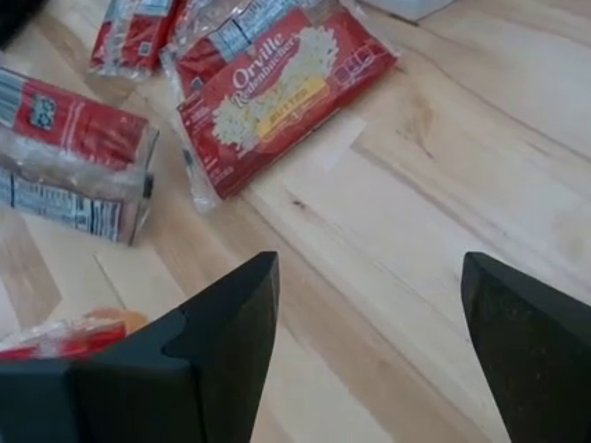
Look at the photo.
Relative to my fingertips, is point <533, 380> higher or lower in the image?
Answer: lower
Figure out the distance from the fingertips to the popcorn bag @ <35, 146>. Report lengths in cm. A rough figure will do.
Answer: 32
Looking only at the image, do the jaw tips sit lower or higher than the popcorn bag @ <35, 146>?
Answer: lower
